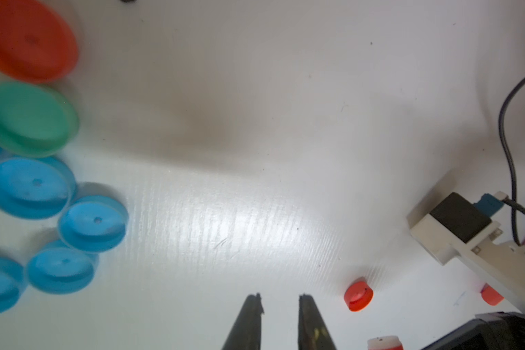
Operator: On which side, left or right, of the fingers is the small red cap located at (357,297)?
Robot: Right.
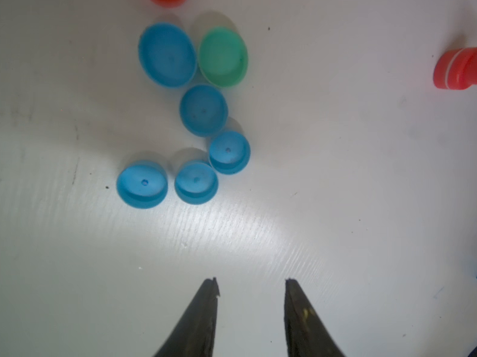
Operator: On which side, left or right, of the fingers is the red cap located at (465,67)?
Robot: Right.
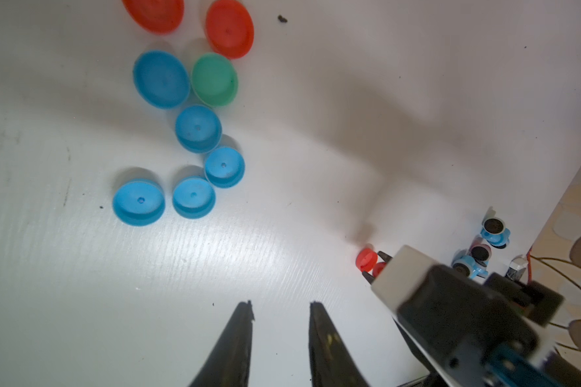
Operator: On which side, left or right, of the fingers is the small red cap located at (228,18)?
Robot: Left.
